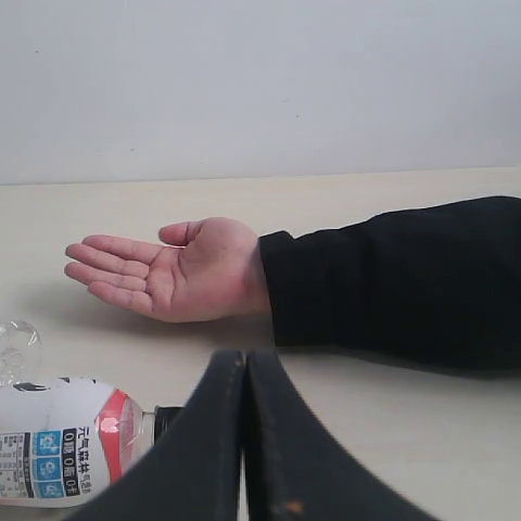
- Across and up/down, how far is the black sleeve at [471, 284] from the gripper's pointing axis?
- Right 14.6 cm, down 7.2 cm
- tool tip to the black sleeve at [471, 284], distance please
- About 26.3 cm
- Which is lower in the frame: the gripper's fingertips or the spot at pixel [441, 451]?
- The spot at pixel [441, 451]
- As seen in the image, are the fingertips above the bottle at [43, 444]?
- Yes
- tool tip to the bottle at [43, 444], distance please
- About 16.8 cm
